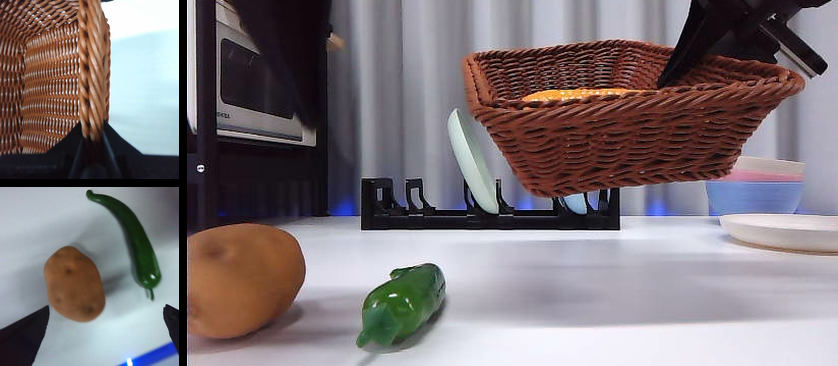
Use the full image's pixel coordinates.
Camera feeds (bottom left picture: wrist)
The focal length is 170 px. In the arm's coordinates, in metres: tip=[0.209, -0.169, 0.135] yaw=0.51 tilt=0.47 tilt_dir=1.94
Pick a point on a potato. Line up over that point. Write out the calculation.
Potato: at (74, 284)
Spot straight below the gripper: (104, 307)
Error right in the picture ≈ -0.029 m
Error up in the picture ≈ 0.023 m
Picture right, in the arm's axes = (cos(yaw), sin(yaw)) = (cos(0.51), sin(0.51)) = (0.873, 0.488)
Picture up, in the arm's axes = (-sin(yaw), cos(yaw)) = (-0.488, 0.873)
Move = error right × picture right + error up × picture up = -0.029 × (0.873, 0.488) + 0.023 × (-0.488, 0.873) = (-0.037, 0.006) m
Target = tip + move = (0.209, -0.169) + (-0.037, 0.006) = (0.172, -0.163) m
Length of the move = √((-0.037)² + 0.006²) = 0.037 m
Lined up before moving (within 0.02 m)? 0.037 ≥ 0.02, so no
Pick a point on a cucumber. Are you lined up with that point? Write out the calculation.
Cucumber: at (137, 246)
Spot straight below the gripper: (104, 307)
Error right in the picture ≈ 0.047 m
Error up in the picture ≈ 0.076 m
Picture right, in the arm's axes = (cos(yaw), sin(yaw)) = (cos(0.51), sin(0.51)) = (0.873, 0.488)
Picture up, in the arm's axes = (-sin(yaw), cos(yaw)) = (-0.488, 0.873)
Move = error right × picture right + error up × picture up = 0.047 × (0.873, 0.488) + 0.076 × (-0.488, 0.873) = (0.004, 0.089) m
Target = tip + move = (0.209, -0.169) + (0.004, 0.089) = (0.213, -0.080) m
Length of the move = √(0.004² + 0.089²) = 0.089 m
Lined up (within 0.02 m)? 0.089 ≥ 0.02, so no
